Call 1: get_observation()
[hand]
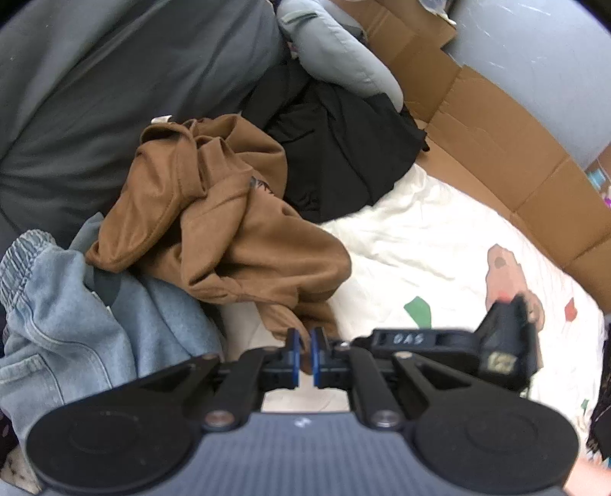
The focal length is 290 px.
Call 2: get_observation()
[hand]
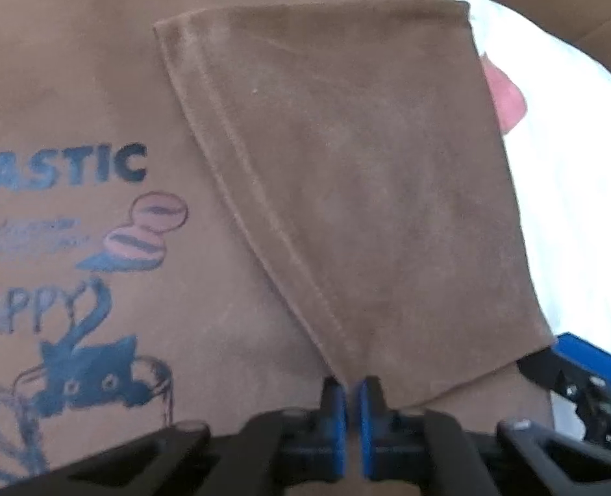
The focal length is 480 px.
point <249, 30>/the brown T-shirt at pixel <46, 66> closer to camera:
the brown T-shirt at pixel <46, 66>
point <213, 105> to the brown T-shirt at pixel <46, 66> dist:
73 mm
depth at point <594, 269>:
281 mm
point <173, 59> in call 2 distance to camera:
185 mm
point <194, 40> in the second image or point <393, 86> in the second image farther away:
point <393, 86> in the second image
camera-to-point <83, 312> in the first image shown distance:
196 mm
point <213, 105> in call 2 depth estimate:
185 mm
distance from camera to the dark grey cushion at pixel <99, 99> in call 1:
228 mm
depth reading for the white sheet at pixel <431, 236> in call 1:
432 mm
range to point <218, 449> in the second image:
90 mm
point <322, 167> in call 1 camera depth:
378 mm
